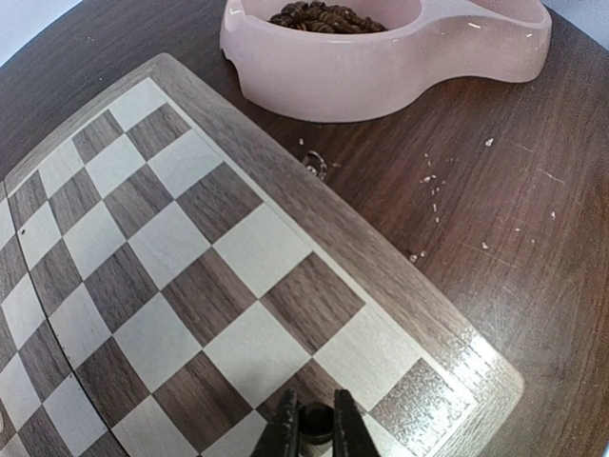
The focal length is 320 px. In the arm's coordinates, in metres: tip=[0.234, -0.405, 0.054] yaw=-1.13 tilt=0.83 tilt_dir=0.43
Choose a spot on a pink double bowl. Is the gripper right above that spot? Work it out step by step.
Pink double bowl: pixel (301, 75)
Where the gripper would land: (316, 403)
Offset right in the picture: about -0.008 m
Offset up in the picture: about 0.155 m
Picture right, in the arm's axes = (cos(yaw), sin(yaw)) = (cos(-1.13), sin(-1.13)) = (0.427, -0.904)
Picture up, in the arm's axes = (-sin(yaw), cos(yaw)) = (0.904, 0.427)
Move = offset right * picture right + offset up * picture up = -0.008 * (0.427, -0.904) + 0.155 * (0.904, 0.427) = (0.137, 0.073) m
Target = tip + move = (0.234, -0.405) + (0.137, 0.073) = (0.371, -0.332) m
Distance to move = sqrt(0.137^2 + 0.073^2) = 0.155 m
Lined up (within 0.02 m)? 0.155 >= 0.02, so no
